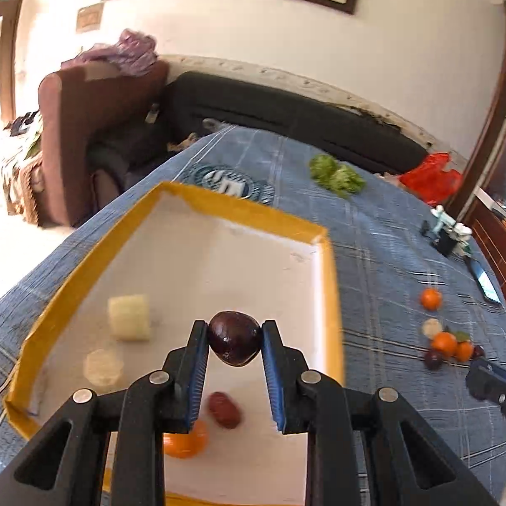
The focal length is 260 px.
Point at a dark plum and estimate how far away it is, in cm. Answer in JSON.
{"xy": [235, 338], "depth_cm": 10.4}
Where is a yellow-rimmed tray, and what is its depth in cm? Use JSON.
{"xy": [332, 272], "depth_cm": 25.3}
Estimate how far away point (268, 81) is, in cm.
137.8
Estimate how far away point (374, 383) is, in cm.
21.1
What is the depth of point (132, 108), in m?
1.221
